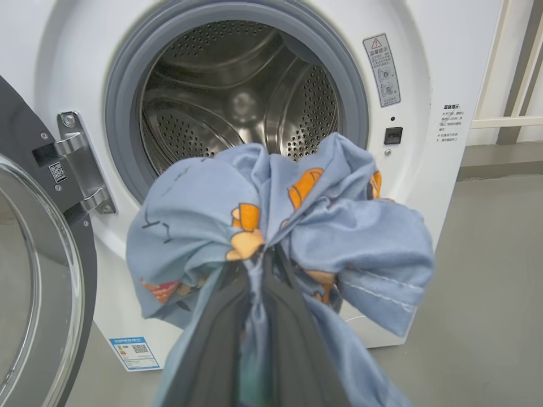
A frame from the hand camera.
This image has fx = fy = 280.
**Question:** For this image, determine the depth of pixel (0, 26). Use a full sentence.
**Answer:** The camera is separated from pixel (0, 26) by 25.0 centimeters.

**Question:** For this image, determine the depth of pixel (528, 152). Use a full sentence.
**Answer:** The camera is separated from pixel (528, 152) by 131.2 centimeters.

**Question:** For this image, determine the depth of pixel (35, 53). Use a full sentence.
**Answer:** The camera is separated from pixel (35, 53) by 26.6 centimeters.

**Question:** For this image, determine the depth of pixel (430, 353). Use a full sentence.
**Answer:** The camera is separated from pixel (430, 353) by 57.3 centimeters.

**Question:** For this image, determine the depth of pixel (480, 123). Use a full sentence.
**Answer:** The camera is separated from pixel (480, 123) by 124.5 centimeters.

**Question:** For this image, determine the depth of pixel (439, 101). Use a full sentence.
**Answer:** The camera is separated from pixel (439, 101) by 32.9 centimeters.

